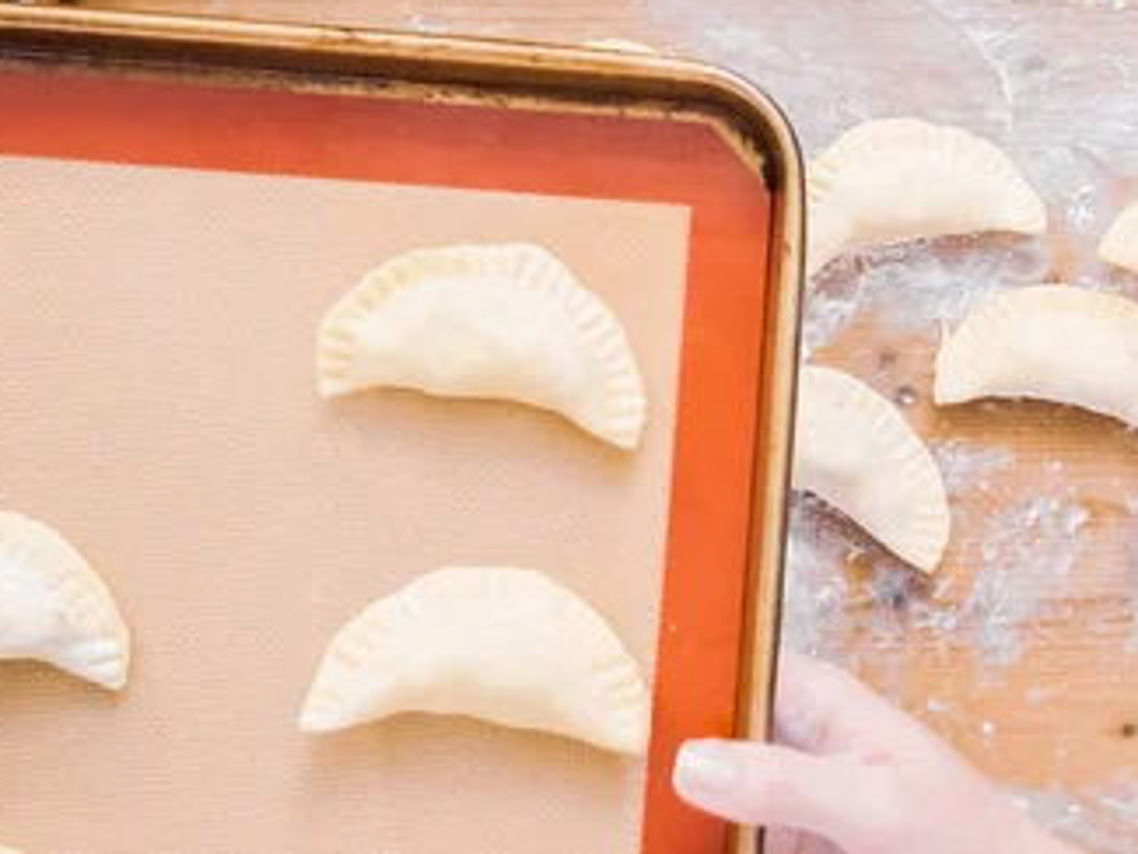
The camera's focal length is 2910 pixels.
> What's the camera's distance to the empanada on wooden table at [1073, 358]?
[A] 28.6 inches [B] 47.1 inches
[B]
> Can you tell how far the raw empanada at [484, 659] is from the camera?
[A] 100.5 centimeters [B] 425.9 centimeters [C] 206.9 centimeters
[A]
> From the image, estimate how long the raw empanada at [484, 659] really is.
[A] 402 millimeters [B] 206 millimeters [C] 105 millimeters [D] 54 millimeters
[C]
